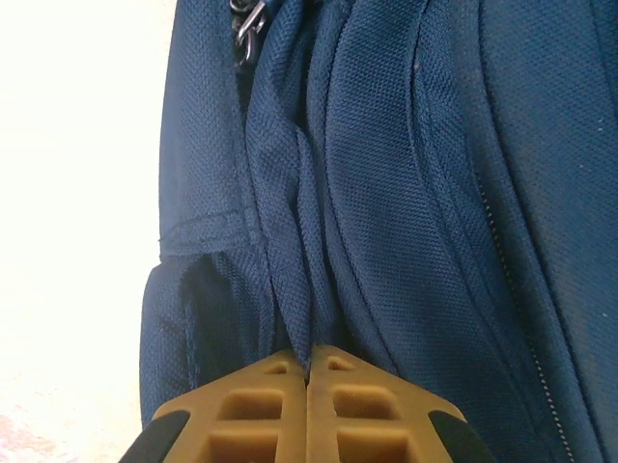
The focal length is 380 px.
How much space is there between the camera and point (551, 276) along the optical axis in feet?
0.34

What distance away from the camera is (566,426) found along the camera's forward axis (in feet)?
0.37

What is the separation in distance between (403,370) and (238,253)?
0.187 ft

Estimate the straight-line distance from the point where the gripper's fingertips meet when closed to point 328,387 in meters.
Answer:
0.02

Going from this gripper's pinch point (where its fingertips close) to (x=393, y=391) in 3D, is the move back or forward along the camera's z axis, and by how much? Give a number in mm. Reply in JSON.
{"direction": "back", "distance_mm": 24}

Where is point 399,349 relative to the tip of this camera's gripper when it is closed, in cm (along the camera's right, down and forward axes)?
(2.5, -0.1, 1.0)

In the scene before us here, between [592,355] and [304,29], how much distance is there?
118 millimetres

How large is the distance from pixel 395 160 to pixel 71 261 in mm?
116

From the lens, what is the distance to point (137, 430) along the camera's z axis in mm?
150

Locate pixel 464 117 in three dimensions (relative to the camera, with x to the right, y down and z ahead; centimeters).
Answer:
(4.3, -3.0, 10.2)

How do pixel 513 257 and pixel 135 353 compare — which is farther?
pixel 135 353

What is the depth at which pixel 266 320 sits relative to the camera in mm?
92

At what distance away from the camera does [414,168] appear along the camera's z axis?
0.10m

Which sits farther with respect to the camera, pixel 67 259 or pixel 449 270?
pixel 67 259

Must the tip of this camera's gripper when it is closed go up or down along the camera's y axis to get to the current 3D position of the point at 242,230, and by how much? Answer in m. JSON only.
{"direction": "up", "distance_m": 0.034}

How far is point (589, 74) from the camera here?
0.09 meters

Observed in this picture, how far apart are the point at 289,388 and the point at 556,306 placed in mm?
80

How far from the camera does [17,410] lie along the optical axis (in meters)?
0.15

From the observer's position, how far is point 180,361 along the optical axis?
0.09m

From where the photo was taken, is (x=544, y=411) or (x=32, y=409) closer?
(x=544, y=411)

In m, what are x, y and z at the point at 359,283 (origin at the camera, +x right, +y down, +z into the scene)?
(0.014, 0.014, 0.101)

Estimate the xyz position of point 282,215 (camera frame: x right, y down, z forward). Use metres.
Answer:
(-0.006, -0.003, 0.090)

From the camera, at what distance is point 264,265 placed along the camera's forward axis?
0.09 metres

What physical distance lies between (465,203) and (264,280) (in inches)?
2.35

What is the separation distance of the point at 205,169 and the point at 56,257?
87 mm
